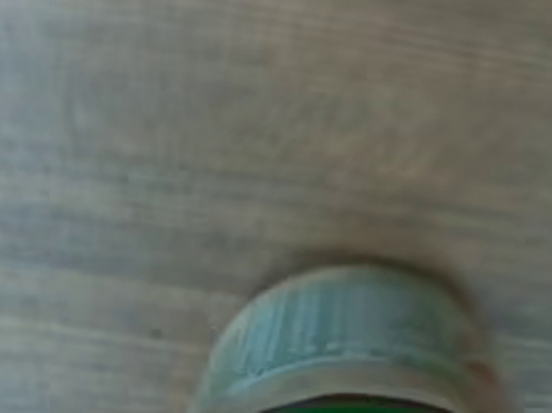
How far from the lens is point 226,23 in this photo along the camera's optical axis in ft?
0.53

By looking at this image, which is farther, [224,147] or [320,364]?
[224,147]

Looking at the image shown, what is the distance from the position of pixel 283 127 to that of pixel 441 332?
53 millimetres

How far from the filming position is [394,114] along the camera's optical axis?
162 mm

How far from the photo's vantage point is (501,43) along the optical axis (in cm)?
15.6

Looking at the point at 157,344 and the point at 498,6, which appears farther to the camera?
the point at 157,344

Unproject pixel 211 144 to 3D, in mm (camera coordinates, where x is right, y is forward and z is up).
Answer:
(-13, 168, 13)

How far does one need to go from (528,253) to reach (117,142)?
0.292ft

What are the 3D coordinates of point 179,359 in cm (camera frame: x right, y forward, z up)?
(-2.1, 18.1, -3.4)

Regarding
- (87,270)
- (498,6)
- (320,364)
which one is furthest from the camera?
(87,270)

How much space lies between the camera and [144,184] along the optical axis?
171 mm

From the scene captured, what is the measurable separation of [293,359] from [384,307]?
0.03 meters

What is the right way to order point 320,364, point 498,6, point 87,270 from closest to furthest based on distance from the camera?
point 320,364
point 498,6
point 87,270

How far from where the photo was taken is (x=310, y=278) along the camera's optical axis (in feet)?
0.55

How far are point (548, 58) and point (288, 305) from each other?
71 mm

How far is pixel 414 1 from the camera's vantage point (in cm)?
15.6

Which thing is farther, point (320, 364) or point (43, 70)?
point (43, 70)

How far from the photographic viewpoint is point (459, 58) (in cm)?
15.8

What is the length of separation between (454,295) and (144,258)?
67 mm

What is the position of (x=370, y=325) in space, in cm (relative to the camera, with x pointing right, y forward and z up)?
(1.7, 13.8, -2.1)

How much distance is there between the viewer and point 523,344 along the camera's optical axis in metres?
0.17

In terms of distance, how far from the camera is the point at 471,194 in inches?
6.49

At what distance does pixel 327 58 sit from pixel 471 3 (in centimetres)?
3.0
